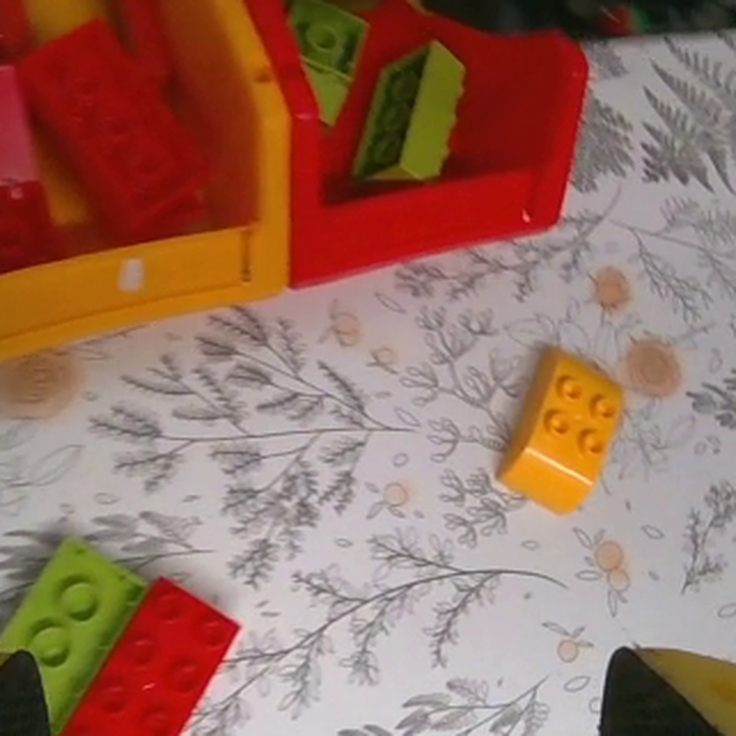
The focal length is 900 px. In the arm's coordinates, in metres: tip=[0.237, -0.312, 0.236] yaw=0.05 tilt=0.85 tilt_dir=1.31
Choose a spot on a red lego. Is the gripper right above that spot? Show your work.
Red lego: at (134, 709)
Going straight down, the gripper lands at: (113, 688)
Gap right in the picture ≈ 0.007 m
Gap up in the picture ≈ -0.006 m
Picture right, in the arm's axes = (cos(yaw), sin(yaw)) = (cos(0.05), sin(0.05)) = (0.999, 0.050)
Picture up, in the arm's axes = (-sin(yaw), cos(yaw)) = (-0.050, 0.999)
Move = gap right × picture right + gap up × picture up = 0.007 × (0.999, 0.050) + (-0.006) × (-0.050, 0.999) = (0.007, -0.006) m
Goal = tip + move = (0.237, -0.312) + (0.007, -0.006) = (0.244, -0.318) m
Distance to move = √(0.007² + (-0.006)²) = 0.009 m
Lined up (within 0.02 m)? 0.009 < 0.02, so yes
